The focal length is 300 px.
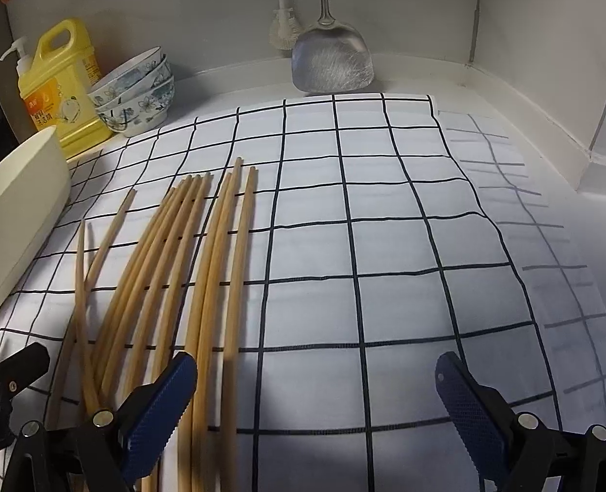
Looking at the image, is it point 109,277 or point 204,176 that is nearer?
point 109,277

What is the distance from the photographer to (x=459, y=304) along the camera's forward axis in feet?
0.441

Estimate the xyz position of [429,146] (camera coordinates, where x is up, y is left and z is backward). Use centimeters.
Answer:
(8.9, -10.8, -23.2)

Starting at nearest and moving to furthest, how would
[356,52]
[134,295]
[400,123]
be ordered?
[134,295] → [400,123] → [356,52]

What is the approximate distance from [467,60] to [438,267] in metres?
0.410

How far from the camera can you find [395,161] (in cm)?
22.1

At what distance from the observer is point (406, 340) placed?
127 mm

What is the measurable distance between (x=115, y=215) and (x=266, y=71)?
29.4 cm

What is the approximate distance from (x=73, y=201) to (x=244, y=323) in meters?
0.274

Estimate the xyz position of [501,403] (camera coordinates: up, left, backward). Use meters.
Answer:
(-0.043, -0.057, -0.063)

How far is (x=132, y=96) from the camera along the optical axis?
287mm

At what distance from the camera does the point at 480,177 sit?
204 mm

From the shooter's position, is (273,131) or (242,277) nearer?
(242,277)

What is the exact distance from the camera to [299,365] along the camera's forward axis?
0.126m

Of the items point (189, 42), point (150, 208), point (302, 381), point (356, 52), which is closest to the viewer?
point (302, 381)

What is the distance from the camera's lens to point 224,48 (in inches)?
13.91

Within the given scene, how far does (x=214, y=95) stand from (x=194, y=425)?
429mm

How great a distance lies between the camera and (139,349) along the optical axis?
0.134 m

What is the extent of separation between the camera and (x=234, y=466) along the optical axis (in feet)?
0.316

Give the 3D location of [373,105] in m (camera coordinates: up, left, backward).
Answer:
(0.136, -0.065, -0.258)

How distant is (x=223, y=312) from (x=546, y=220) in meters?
0.233

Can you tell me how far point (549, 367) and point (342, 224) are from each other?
0.145 meters

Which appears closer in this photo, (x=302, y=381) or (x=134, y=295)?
(x=302, y=381)
